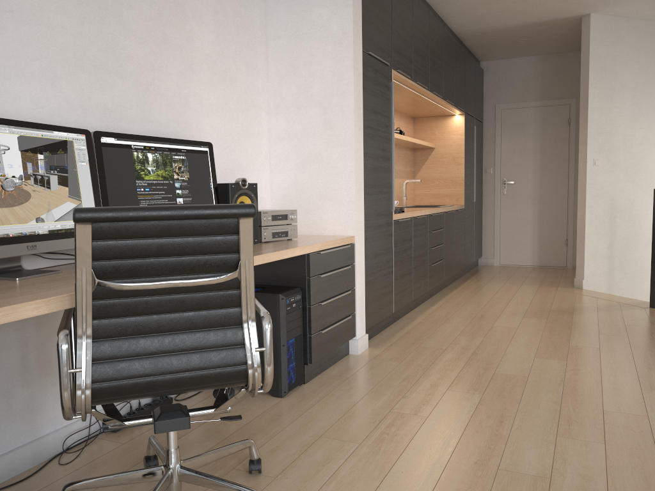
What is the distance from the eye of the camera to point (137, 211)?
56.4 inches

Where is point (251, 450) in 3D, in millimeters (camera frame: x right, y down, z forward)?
(-274, 734, 2030)

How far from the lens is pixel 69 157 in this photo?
84.4 inches

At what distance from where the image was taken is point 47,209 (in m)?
2.02

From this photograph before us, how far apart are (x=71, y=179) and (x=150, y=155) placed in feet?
1.47

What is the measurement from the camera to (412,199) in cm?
669

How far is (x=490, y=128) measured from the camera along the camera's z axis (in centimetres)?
750

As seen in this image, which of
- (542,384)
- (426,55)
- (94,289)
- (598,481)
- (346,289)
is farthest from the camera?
(426,55)

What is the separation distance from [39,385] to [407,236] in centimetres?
297

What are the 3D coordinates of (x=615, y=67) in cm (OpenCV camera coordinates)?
(287, -177, 565)

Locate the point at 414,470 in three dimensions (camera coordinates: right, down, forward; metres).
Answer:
(0.32, 0.82, 2.08)

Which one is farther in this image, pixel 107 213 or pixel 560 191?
pixel 560 191

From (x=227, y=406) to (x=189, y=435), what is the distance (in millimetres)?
691

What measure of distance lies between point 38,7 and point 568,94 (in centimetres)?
649

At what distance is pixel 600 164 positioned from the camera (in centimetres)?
568

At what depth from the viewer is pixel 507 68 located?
7345mm

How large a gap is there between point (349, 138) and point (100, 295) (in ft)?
7.28

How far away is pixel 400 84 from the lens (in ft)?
14.9

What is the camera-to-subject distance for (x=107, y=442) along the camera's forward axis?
2354 millimetres

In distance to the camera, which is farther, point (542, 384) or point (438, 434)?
point (542, 384)

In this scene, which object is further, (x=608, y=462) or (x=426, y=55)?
(x=426, y=55)

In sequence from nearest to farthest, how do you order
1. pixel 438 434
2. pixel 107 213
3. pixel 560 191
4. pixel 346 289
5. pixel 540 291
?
pixel 107 213, pixel 438 434, pixel 346 289, pixel 540 291, pixel 560 191

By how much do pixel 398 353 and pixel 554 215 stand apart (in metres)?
4.56
